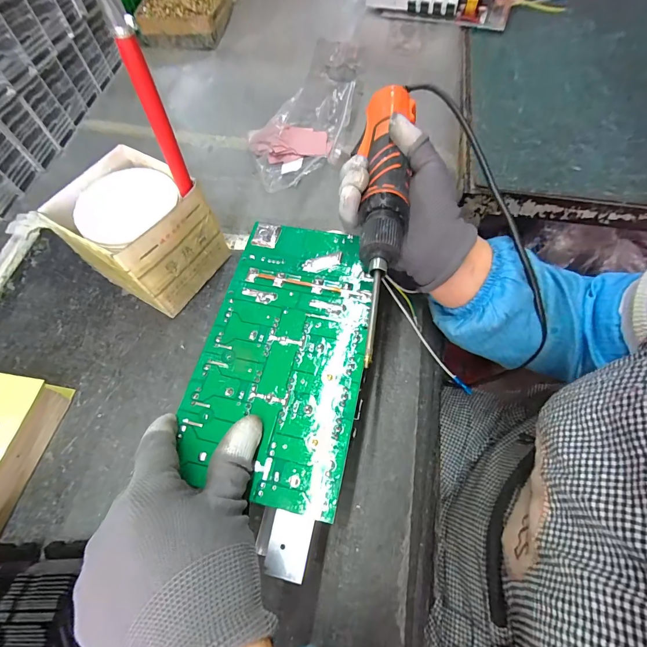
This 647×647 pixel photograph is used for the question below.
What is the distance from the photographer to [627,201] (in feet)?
1.473

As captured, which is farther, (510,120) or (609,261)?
(609,261)

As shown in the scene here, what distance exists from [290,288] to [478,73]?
0.596m

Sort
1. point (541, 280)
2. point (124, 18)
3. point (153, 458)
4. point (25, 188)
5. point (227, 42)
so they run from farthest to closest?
point (227, 42), point (25, 188), point (541, 280), point (124, 18), point (153, 458)

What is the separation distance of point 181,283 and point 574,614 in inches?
15.50

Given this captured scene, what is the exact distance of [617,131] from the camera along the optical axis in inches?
20.40

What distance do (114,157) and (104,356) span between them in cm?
20.8

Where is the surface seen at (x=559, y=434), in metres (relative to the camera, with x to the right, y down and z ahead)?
(0.170, 0.080, 0.252)

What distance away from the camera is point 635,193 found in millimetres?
457

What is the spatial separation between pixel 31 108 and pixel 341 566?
700 mm

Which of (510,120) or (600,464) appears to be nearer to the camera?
(600,464)

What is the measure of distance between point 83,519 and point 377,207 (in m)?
0.362

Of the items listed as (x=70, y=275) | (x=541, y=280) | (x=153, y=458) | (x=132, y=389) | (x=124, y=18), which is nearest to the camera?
(x=153, y=458)

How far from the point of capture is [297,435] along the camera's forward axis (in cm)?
24.0

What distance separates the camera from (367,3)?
2.542 ft

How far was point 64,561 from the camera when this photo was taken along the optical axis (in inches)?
11.05

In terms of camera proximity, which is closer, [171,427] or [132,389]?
[171,427]

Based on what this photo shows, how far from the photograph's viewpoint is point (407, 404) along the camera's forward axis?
0.329 metres

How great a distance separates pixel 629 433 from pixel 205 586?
0.243 meters

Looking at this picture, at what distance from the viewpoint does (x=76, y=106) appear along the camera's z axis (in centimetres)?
57.9

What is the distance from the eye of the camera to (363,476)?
1.004 ft

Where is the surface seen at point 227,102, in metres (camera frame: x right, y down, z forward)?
(-0.163, -0.376, 0.594)

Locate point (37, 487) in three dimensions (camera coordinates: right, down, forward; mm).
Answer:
(-260, 149, 318)
